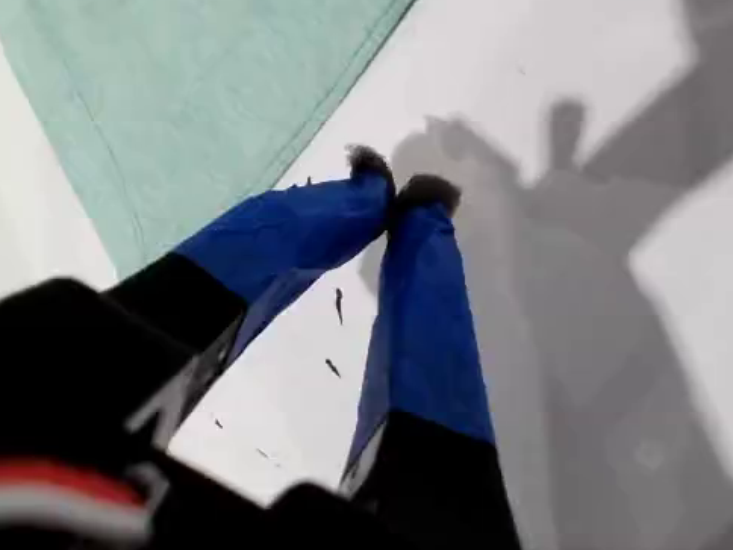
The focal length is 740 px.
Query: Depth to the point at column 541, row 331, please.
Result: 181 mm.
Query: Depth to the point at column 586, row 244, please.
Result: 170 mm.
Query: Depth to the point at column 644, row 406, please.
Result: 167 mm.
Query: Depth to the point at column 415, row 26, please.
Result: 191 mm.
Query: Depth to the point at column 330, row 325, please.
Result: 230 mm.
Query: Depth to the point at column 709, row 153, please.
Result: 150 mm.
